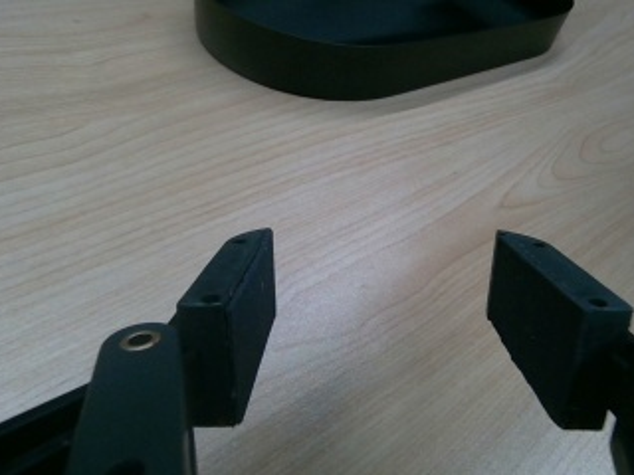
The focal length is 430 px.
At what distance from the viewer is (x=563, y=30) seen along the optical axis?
0.349 metres

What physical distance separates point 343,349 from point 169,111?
14.0cm

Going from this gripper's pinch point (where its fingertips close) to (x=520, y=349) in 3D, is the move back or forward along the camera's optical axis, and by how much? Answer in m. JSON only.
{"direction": "back", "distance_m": 0.027}

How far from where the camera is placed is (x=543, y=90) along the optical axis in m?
0.273

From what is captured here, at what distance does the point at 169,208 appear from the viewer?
0.167 m

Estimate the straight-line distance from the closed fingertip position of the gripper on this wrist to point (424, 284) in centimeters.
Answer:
5.3

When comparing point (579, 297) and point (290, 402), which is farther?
point (290, 402)

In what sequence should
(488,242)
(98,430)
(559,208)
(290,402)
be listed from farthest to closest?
(559,208)
(488,242)
(290,402)
(98,430)

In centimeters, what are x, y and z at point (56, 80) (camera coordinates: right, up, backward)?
(-12.2, 7.4, -20.9)

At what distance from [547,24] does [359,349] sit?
27.5 centimetres

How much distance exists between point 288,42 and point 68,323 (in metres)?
0.154

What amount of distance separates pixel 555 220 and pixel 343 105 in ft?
0.393

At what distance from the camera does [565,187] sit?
0.686 feet

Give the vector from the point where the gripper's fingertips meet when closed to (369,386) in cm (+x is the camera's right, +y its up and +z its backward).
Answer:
(0.0, -3.8, -1.8)

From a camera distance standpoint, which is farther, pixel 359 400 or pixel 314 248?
pixel 314 248

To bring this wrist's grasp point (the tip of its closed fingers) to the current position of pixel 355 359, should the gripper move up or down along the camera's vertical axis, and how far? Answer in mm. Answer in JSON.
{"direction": "down", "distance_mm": 31}

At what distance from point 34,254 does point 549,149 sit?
24.3 centimetres

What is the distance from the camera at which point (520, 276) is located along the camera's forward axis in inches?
3.34

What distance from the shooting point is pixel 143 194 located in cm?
17.0

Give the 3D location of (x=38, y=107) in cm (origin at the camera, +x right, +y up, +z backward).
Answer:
(-12.2, 5.7, -19.5)

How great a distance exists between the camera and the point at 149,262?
0.493ft

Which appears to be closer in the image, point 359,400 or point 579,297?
point 579,297

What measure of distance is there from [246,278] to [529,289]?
5.4cm

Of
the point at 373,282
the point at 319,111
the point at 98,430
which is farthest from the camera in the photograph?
the point at 319,111

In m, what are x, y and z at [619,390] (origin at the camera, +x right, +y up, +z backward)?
(0.048, -0.024, -0.065)

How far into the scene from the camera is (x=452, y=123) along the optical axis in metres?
0.232

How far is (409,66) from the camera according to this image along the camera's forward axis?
23.2 centimetres
